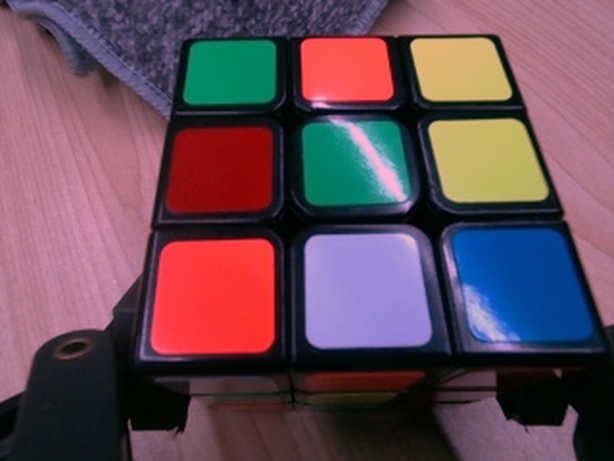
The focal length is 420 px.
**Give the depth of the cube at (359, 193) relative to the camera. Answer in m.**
0.067

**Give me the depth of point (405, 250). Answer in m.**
0.062

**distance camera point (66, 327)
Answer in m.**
0.103

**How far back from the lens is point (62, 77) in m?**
0.143

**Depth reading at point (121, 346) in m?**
0.070

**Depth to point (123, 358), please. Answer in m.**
0.069

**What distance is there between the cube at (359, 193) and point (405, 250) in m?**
0.012

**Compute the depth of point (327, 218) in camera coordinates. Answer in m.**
0.065

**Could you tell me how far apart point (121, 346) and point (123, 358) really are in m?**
0.002

